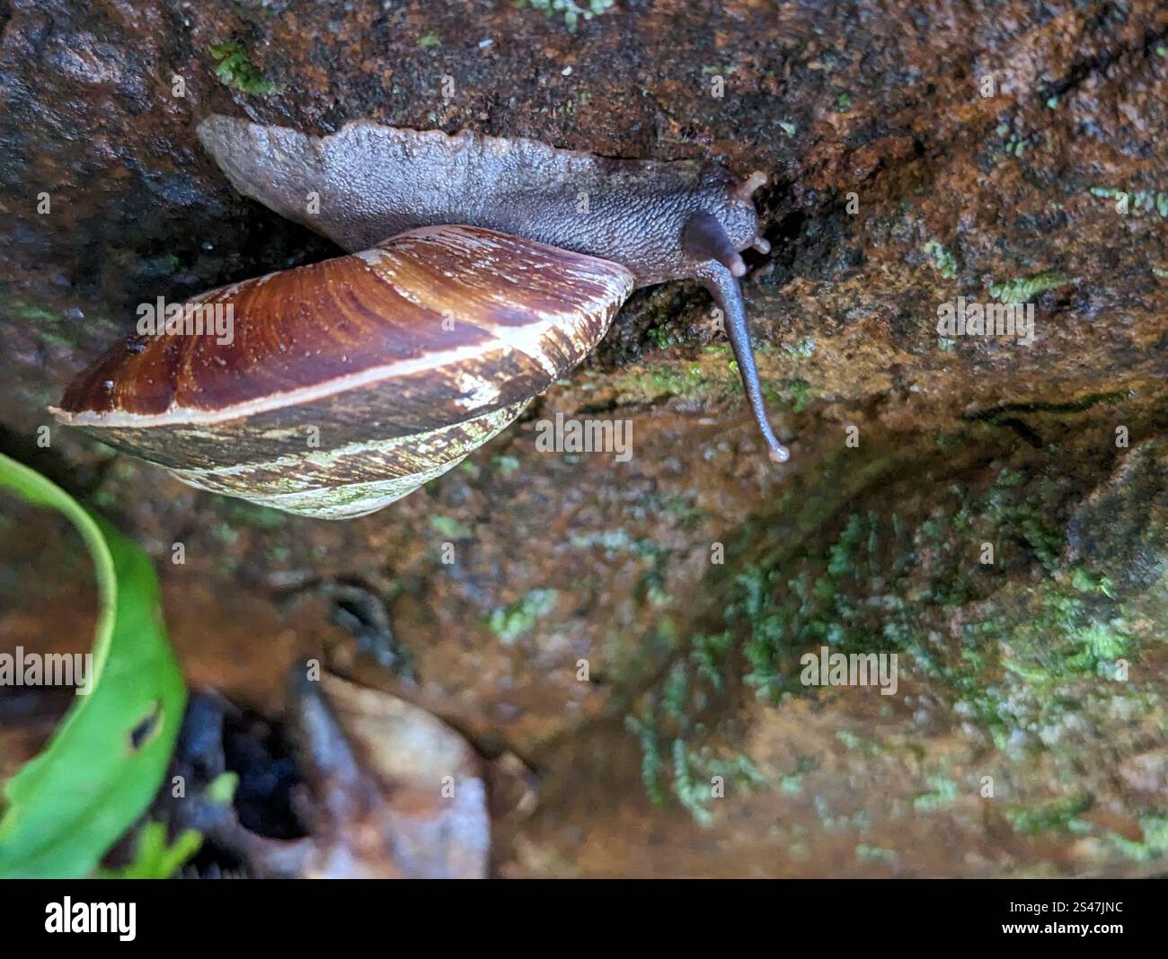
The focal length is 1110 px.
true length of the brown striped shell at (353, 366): 1.9 inches
